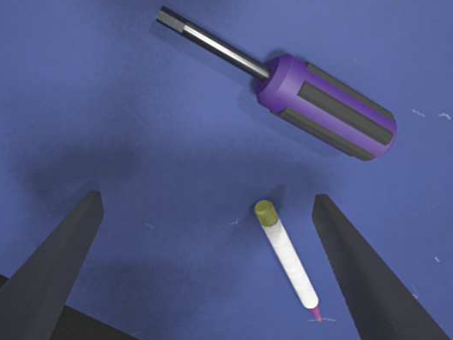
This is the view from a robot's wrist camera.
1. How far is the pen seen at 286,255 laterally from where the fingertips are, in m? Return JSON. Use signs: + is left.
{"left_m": -0.042}
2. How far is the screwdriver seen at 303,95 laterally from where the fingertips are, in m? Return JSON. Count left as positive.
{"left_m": -0.034}
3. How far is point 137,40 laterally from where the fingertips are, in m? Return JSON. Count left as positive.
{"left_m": 0.029}
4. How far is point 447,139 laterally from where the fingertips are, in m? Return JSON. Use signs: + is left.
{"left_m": -0.112}
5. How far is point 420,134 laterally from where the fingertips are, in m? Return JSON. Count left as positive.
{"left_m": -0.099}
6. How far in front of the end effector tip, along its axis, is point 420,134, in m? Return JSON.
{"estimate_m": 0.025}
